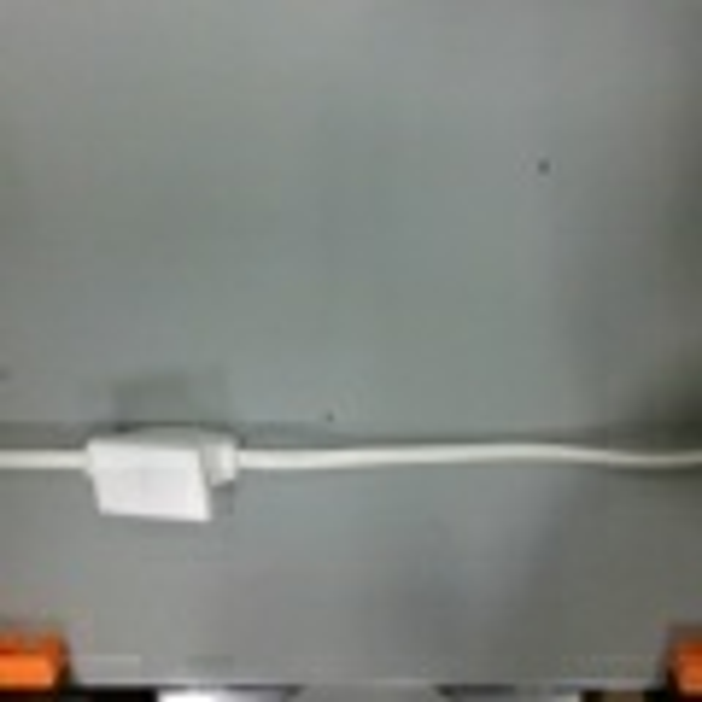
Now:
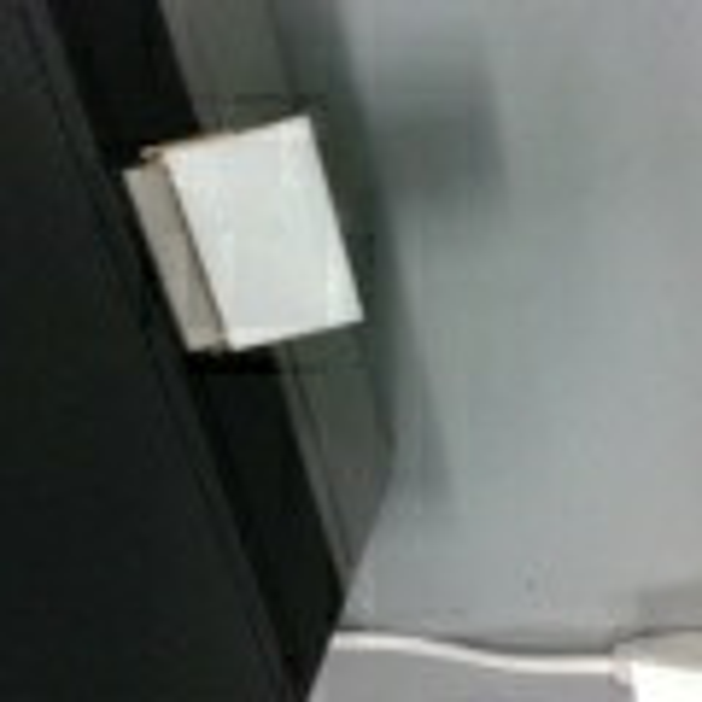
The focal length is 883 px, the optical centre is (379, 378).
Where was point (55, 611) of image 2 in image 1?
out of view
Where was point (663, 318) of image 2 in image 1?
[138, 79]
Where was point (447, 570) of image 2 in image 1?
out of view
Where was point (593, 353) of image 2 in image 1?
[71, 109]
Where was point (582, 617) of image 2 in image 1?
[61, 411]
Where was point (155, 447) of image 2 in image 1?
out of view
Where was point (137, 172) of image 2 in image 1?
out of view
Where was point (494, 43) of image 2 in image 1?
out of view
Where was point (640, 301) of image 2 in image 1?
[116, 56]
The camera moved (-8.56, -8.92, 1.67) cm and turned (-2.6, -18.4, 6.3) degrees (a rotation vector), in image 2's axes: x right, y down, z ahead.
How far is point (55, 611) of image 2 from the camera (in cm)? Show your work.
Match in image 1: out of view, so can't triangulate
Depth by eye ≈ 24.3 cm
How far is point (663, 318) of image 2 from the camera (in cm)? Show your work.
Match in image 1: (138, 79)
Lens distortion: small
With the camera's turn undone = (138, 79) rotated by (2.6, 18.4, -6.3) degrees = (393, 59)
Shift in x = 393 − 663 = -270 px
Pixels from centre = 393 − 379 = 14 px
Depth = (focal length × move right − pixels from centre × move ahead) ÷ shift = (883 × (-8.56) − 14 × 1.67) ÷ (-270) = (-7558.48 − 23.38) ÷ (-270) = -7581.86 ÷ (-270) = 28.1 cm
